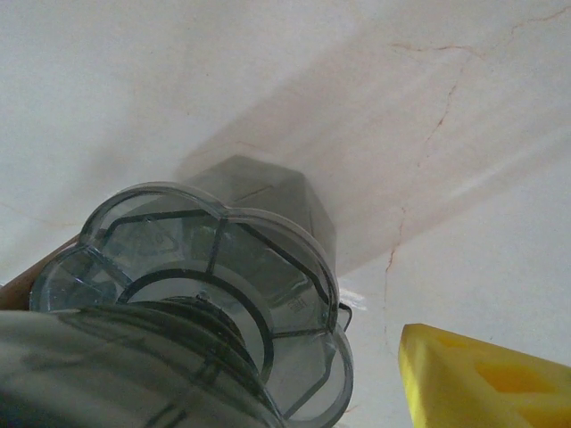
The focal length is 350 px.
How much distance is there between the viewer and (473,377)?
64mm

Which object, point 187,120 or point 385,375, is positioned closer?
point 187,120

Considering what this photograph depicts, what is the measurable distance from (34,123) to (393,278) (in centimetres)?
21.9

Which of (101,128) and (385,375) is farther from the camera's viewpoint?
(385,375)

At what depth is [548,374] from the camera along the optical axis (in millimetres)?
65

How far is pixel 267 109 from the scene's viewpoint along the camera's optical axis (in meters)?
0.18

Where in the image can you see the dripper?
(224,259)

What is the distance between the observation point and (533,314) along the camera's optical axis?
195 mm

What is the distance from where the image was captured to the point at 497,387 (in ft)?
0.23

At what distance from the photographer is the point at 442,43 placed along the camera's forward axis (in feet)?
0.54

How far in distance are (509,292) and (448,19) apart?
0.15 meters

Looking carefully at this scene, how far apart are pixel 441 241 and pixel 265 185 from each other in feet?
0.33

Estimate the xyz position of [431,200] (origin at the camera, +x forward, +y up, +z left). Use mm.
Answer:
(185, 7, -78)

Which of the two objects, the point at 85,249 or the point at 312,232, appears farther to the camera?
the point at 312,232

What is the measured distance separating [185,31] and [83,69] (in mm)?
59

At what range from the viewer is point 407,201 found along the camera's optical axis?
0.19 meters

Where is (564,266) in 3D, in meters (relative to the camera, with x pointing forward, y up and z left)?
(0.187, -0.028, -0.151)

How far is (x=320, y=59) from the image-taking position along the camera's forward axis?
172 mm
